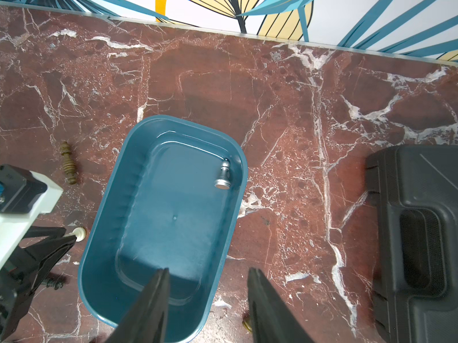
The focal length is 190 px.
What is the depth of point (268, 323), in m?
0.066
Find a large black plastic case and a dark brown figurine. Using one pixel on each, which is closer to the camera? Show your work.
Large black plastic case: pixel (426, 183), depth ~ 22.1 cm
Dark brown figurine: pixel (69, 166), depth ~ 31.0 cm
Comparison: 22.1 < 31.0
Closer: large black plastic case
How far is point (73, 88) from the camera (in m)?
0.343
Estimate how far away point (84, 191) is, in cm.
31.8
